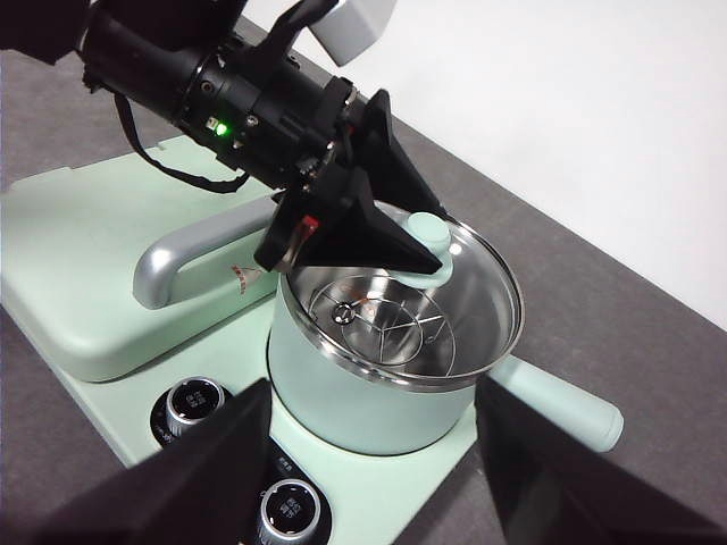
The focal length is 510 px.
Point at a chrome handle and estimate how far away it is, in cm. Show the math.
Pixel: (193, 241)
Edges: (134, 294), (253, 200)
Apparent span = √((253 - 134)² + (294 - 200)²) = 152 px
Physical span ≈ 10.1 cm
Distance from the camera = focal length · physical span / apparent span = 510 · 10.1 / 152 = 33.9 cm
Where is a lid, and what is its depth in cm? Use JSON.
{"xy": [427, 340], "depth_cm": 37.0}
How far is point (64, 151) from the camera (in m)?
0.544
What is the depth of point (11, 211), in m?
0.355
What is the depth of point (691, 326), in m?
0.603
